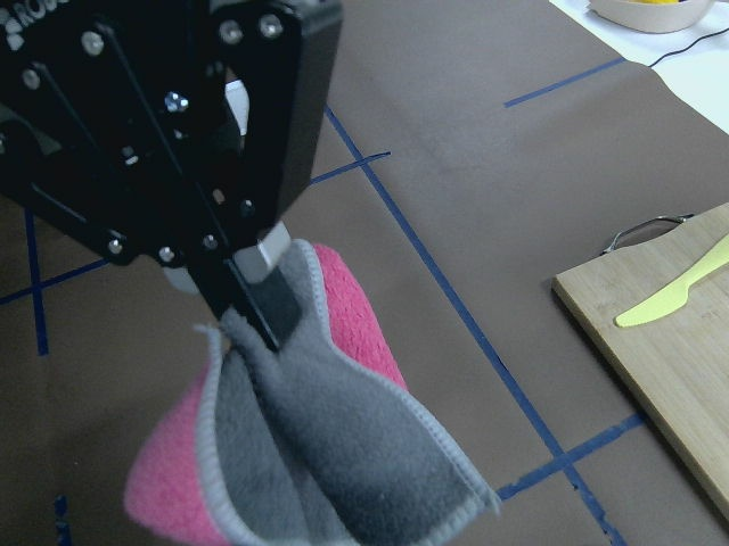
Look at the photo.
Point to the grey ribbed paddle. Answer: not in this picture
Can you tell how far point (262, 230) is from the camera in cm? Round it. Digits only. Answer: 16
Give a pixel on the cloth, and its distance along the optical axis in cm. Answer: (342, 454), 17 centimetres
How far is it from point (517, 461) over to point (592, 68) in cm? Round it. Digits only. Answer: 55
